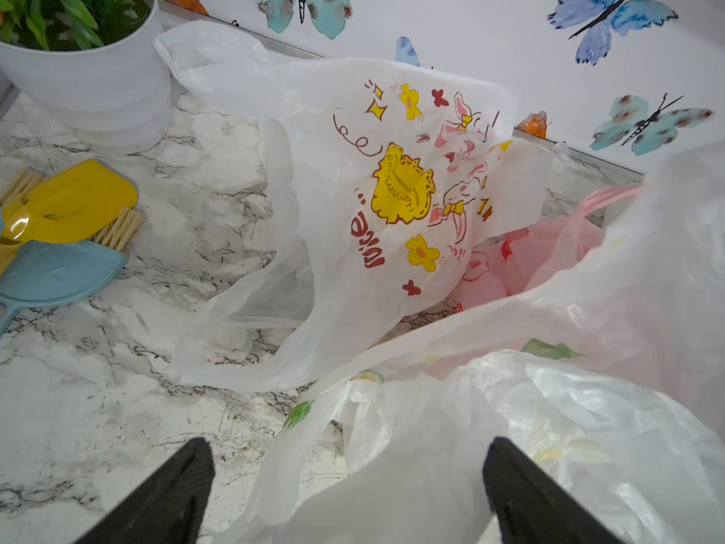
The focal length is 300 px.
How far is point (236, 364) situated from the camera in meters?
0.266

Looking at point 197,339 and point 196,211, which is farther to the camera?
point 196,211

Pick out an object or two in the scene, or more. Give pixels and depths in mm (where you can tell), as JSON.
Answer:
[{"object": "doodle-print bag", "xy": [399, 187]}, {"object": "blue dustpan", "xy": [36, 278], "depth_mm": 234}, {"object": "yellow brush", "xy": [45, 211], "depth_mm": 244}]

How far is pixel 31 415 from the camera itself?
213 millimetres

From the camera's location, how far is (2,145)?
26.6 cm

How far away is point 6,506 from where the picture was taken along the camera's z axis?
0.194m

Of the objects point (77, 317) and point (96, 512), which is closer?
point (96, 512)

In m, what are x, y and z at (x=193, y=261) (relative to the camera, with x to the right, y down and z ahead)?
(-0.165, -0.009, 0.285)

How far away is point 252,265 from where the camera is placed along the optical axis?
0.299m

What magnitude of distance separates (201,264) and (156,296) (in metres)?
0.047

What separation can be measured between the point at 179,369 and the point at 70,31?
248mm

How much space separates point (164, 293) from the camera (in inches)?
10.56

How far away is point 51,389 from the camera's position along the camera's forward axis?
22.2cm

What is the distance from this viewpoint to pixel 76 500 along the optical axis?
206 millimetres

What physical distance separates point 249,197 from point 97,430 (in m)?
0.232

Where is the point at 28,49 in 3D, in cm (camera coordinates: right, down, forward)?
(-21.5, -13.4, 18.4)

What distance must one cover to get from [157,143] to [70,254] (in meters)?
0.136

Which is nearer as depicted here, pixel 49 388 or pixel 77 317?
pixel 49 388
